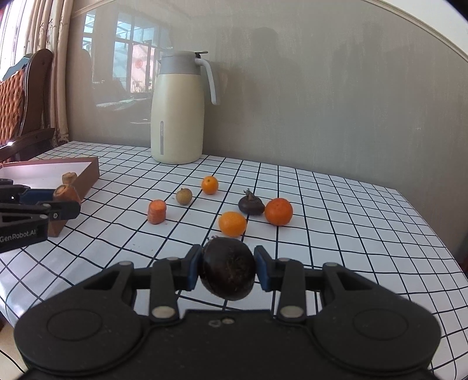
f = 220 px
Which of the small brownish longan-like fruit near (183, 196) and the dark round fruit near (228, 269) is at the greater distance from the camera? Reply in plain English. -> The small brownish longan-like fruit is farther.
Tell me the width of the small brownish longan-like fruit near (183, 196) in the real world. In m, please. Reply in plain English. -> I'd put it at 0.029 m.
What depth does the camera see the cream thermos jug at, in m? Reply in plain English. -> 0.459 m.
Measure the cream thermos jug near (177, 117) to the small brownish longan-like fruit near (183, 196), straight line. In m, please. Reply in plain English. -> About 0.217 m.
